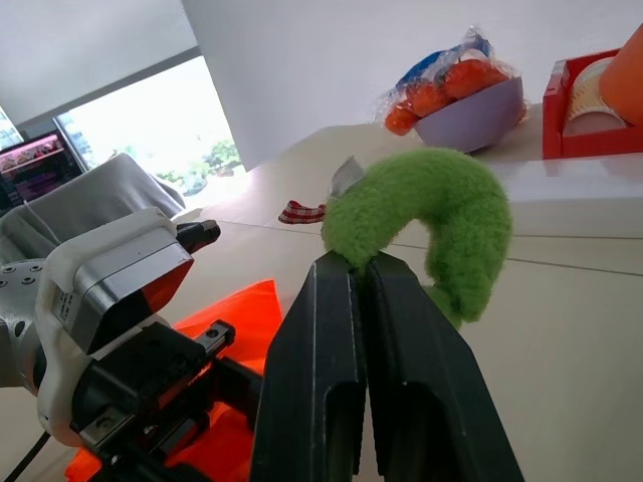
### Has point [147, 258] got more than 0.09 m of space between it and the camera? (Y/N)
Y

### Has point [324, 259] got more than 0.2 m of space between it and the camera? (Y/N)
N

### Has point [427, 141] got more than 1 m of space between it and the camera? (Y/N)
N

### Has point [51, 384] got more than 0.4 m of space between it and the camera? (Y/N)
N

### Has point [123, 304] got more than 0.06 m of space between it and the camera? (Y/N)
Y

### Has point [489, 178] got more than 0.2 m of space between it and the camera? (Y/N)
N

